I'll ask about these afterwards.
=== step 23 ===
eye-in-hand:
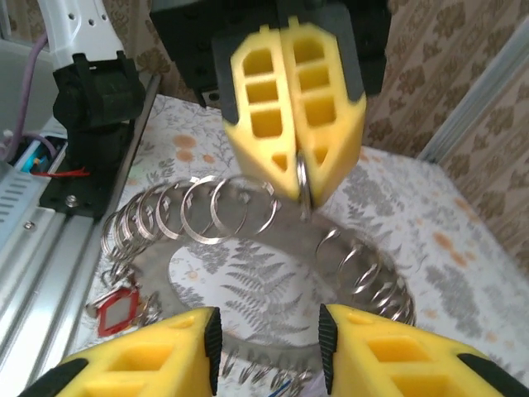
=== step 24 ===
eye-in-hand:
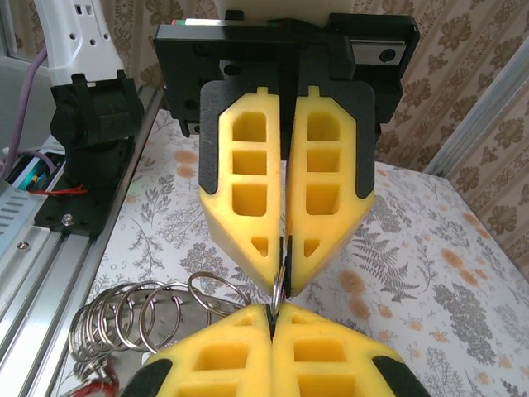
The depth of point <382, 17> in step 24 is 12.1 centimeters.
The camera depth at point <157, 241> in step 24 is 40.0 centimeters.
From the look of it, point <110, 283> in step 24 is 34.2 centimeters from the camera.
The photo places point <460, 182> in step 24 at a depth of 81.9 centimeters.
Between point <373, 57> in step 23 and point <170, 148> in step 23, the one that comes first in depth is point <373, 57> in step 23.
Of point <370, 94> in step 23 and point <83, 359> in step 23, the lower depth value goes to point <83, 359> in step 23.
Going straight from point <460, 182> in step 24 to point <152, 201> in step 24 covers 75.2 centimeters.
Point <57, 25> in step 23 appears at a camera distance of 32.4 centimeters.
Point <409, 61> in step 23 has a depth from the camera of 71.7 centimeters.
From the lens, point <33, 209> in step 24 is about 37.9 centimeters away.
